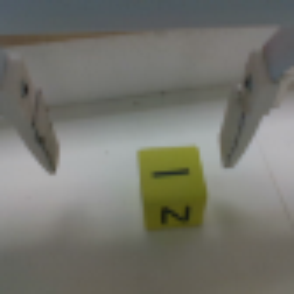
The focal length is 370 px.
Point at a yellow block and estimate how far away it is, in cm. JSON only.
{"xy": [173, 183], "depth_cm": 19.5}
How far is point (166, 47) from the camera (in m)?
0.24
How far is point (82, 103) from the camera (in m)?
0.27
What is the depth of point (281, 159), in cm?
24.2
